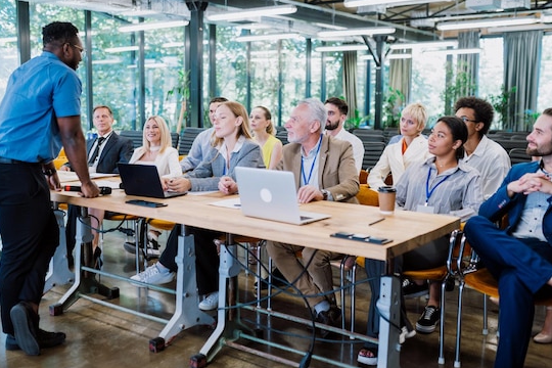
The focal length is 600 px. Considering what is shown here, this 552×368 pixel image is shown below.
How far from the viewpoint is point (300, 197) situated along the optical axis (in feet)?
9.84

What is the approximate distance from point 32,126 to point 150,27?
7143 mm

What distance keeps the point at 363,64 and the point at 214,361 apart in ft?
50.6

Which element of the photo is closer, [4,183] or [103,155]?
[4,183]

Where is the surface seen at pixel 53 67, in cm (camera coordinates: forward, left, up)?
(288, 108, 57)

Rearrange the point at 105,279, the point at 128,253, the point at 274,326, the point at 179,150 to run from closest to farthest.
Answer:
1. the point at 274,326
2. the point at 105,279
3. the point at 128,253
4. the point at 179,150

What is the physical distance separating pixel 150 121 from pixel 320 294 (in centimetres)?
225

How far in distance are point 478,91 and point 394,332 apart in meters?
15.3

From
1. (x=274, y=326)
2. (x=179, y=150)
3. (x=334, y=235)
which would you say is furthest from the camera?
(x=179, y=150)

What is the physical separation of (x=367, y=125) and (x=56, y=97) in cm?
1510

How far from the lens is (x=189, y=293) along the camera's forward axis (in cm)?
315

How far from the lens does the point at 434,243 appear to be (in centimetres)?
296

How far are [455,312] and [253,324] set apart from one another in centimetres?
130

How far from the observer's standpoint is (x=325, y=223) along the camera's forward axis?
2490 millimetres

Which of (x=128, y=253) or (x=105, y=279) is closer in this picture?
(x=105, y=279)

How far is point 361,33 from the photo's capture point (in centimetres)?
1080

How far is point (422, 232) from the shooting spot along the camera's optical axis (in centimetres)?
235

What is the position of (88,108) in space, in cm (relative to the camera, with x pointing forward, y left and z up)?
(1070, 339, 136)

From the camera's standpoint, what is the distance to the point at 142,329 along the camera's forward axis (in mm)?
3362

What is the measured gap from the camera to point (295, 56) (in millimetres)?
15138

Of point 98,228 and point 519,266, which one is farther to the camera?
point 98,228

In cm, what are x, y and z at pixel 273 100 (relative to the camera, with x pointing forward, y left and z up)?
(1451, 6, 202)

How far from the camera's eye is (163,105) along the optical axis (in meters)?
12.2
